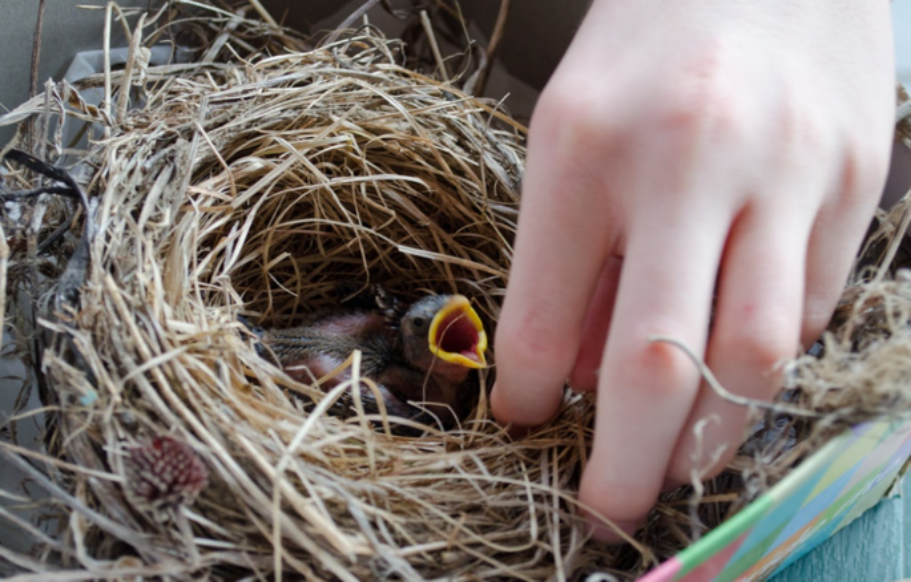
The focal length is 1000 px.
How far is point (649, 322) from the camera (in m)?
0.21
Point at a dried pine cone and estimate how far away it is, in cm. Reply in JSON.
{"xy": [164, 473], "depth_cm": 22.0}
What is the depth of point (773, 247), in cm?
21.5
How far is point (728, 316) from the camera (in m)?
0.22
